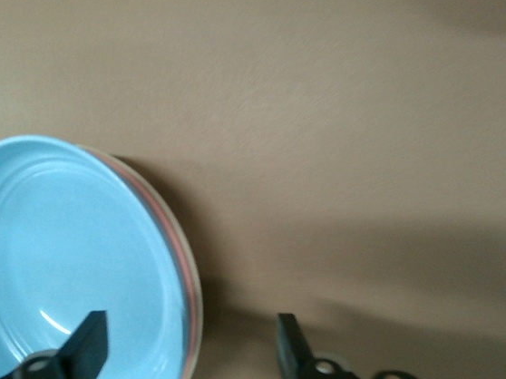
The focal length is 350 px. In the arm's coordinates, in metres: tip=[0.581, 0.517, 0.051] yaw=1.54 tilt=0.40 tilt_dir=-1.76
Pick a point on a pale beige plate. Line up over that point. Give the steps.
Pale beige plate: pixel (199, 330)
Going straight down, the gripper lands at: (234, 292)
Gap right in the image ≈ -0.012 m
Gap up in the image ≈ -0.014 m
Image right, in the arm's axes = (cos(yaw), sin(yaw)) = (cos(1.54), sin(1.54)) = (0.031, 1.000)
Image up, in the arm's axes = (-sin(yaw), cos(yaw)) = (-1.000, 0.031)
Move = gap right · image right + gap up · image up = -0.012 · (0.031, 1.000) + (-0.014) · (-1.000, 0.031) = (0.014, -0.012) m
New position = tip + move = (0.581, 0.517) + (0.014, -0.012) = (0.595, 0.505) m
Distance to move = √(0.014² + (-0.012)²) = 0.018 m
Lined up before moving (within 0.02 m)? 0.018 < 0.02, so yes
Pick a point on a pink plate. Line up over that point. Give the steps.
Pink plate: pixel (184, 278)
Going straight down, the gripper lands at: (234, 292)
Gap right in the image ≈ -0.016 m
Gap up in the image ≈ 0.017 m
Image right, in the arm's axes = (cos(yaw), sin(yaw)) = (cos(1.54), sin(1.54)) = (0.031, 1.000)
Image up, in the arm's axes = (-sin(yaw), cos(yaw)) = (-1.000, 0.031)
Move = gap right · image right + gap up · image up = -0.016 · (0.031, 1.000) + 0.017 · (-1.000, 0.031) = (-0.017, -0.015) m
New position = tip + move = (0.581, 0.517) + (-0.017, -0.015) = (0.564, 0.502) m
Distance to move = √((-0.017)² + (-0.015)²) = 0.023 m
Lined up before moving (within 0.02 m)? 0.023 ≥ 0.02, so no
